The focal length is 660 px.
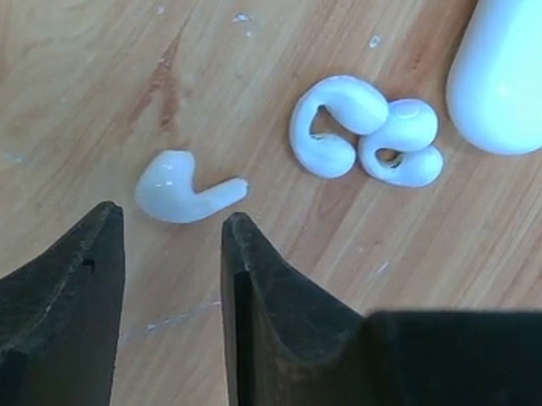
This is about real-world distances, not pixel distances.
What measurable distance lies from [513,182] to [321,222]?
2.77 inches

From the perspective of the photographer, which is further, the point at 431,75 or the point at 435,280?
the point at 435,280

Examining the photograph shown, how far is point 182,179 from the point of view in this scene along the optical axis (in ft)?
0.564

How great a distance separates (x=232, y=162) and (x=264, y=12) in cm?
4.1

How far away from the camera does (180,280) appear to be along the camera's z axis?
188 millimetres

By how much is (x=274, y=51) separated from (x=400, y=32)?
1.49 inches

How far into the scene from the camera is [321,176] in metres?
0.182

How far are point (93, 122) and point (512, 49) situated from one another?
0.109 metres

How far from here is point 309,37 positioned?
0.561 ft

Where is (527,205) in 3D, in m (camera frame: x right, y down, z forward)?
(0.086, 0.000, 0.232)

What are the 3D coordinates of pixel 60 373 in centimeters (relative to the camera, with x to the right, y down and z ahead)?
(-2.7, 2.2, 8.5)

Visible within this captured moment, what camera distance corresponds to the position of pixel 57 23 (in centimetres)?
14.3

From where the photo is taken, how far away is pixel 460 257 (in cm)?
23.0

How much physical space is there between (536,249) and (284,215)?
0.103 m

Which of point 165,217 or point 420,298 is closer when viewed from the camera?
point 165,217

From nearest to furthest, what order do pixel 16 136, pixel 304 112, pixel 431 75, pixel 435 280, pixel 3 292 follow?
1. pixel 3 292
2. pixel 16 136
3. pixel 304 112
4. pixel 431 75
5. pixel 435 280

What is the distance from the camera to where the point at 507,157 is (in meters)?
0.219

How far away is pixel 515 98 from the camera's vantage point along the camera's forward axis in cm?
17.9

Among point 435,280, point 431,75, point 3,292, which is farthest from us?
point 435,280

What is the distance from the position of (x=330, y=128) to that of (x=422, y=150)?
0.027m

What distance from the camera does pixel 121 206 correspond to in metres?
0.170

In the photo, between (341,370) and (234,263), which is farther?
(234,263)

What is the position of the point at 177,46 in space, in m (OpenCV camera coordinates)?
(-0.023, -0.039, 0.158)
